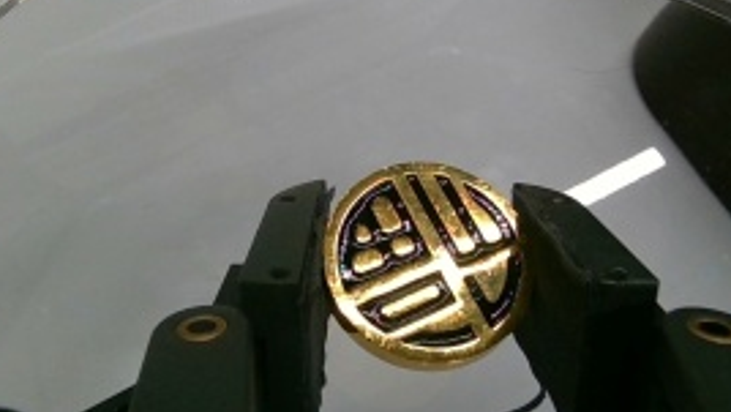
> Looking at this photo, what's the depth of the surface at (492, 309) in inches? Leave out the unit.
3.5
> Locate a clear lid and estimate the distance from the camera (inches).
not found
> What's the range from the camera to the round gold knob in inches? Leave out the unit.
3.6
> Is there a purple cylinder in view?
no
